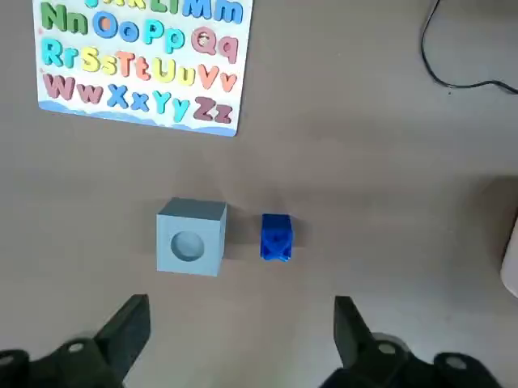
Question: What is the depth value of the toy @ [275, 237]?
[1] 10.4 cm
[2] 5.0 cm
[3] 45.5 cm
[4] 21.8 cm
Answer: 3

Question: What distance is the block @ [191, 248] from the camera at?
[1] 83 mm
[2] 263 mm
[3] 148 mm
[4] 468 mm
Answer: 4

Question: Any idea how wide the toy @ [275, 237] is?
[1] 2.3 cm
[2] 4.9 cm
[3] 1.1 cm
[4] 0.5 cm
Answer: 2

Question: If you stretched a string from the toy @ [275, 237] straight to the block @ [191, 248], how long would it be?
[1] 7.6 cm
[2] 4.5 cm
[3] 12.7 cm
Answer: 3

